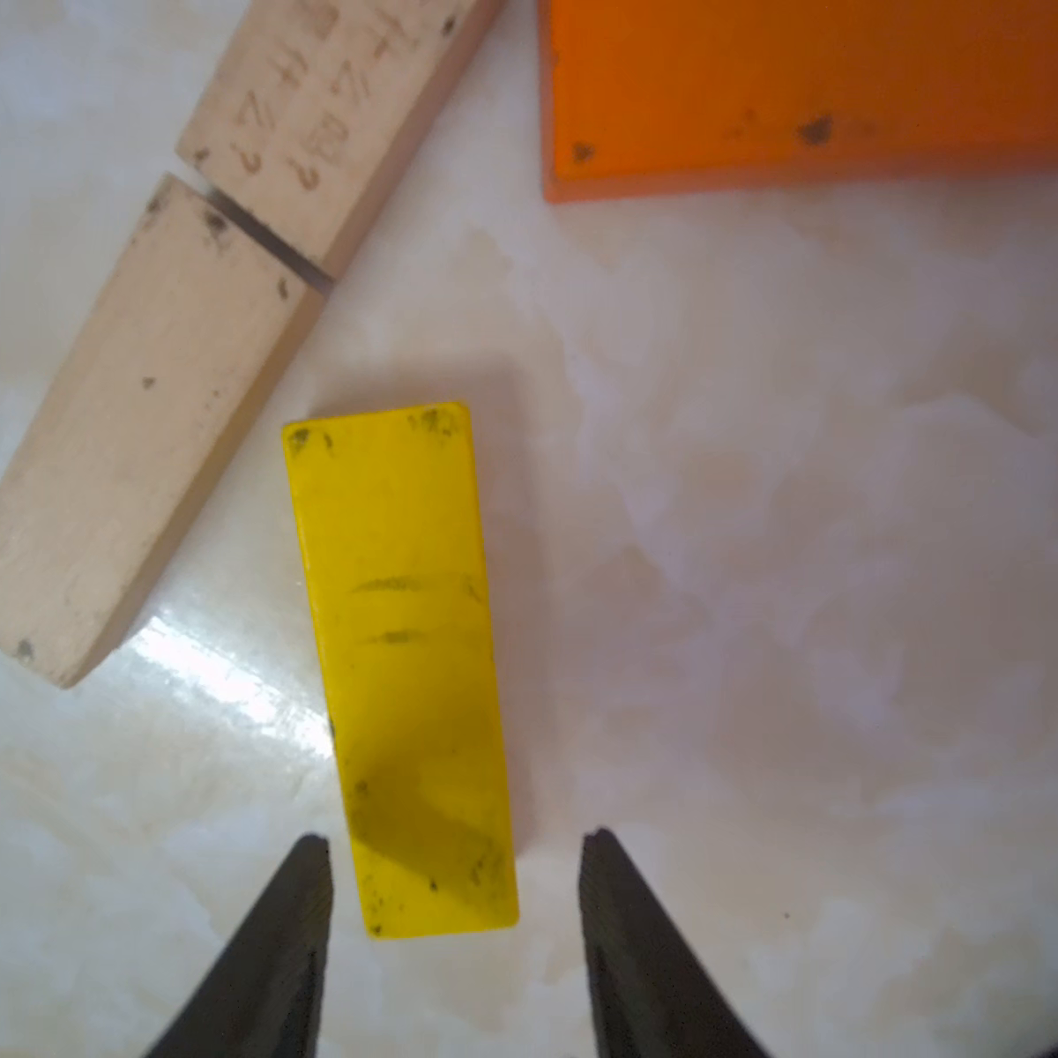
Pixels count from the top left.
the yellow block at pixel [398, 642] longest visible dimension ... 83 millimetres
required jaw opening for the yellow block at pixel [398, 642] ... 27 millimetres
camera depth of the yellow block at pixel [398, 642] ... 92 millimetres
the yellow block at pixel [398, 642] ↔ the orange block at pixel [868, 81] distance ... 100 millimetres
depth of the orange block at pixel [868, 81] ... 82 millimetres
